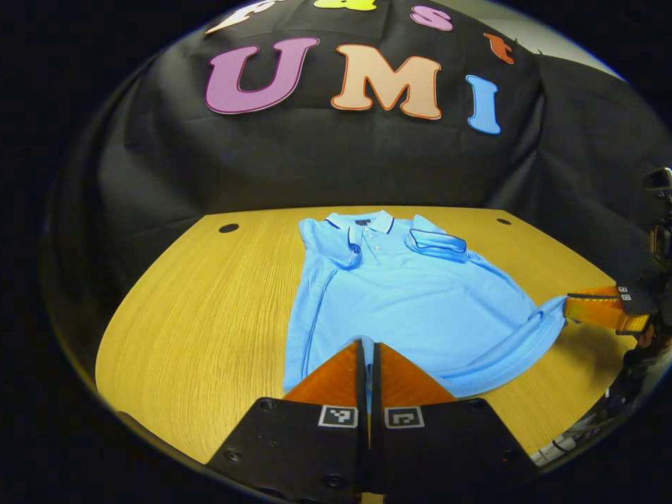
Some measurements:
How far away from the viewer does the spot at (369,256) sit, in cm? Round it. ~38 centimetres.
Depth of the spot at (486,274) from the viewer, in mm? ~305 millimetres.
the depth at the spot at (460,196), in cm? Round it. ~67 centimetres.
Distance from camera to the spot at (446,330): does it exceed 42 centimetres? No.
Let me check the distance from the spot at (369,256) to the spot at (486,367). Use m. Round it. ~0.27 metres.
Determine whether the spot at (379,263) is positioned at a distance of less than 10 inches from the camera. No.
